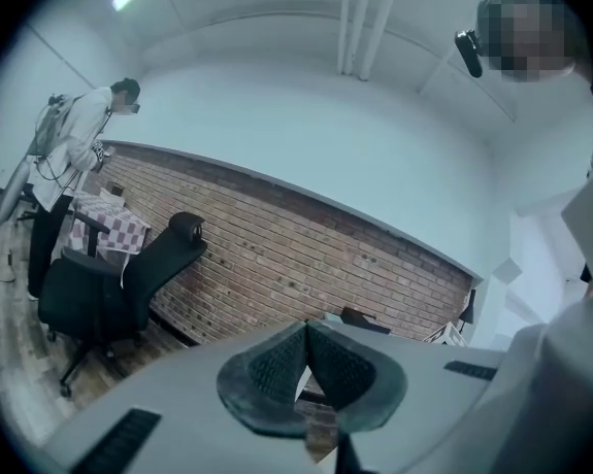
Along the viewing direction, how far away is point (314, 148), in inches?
~38.3 inches.
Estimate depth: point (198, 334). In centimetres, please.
~96.8 centimetres.
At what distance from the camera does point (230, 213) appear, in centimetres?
~108.3 centimetres.
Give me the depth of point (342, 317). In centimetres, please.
~88.7 centimetres.
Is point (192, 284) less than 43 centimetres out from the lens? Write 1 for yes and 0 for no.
0
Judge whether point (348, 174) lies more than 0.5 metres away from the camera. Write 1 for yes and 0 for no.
1
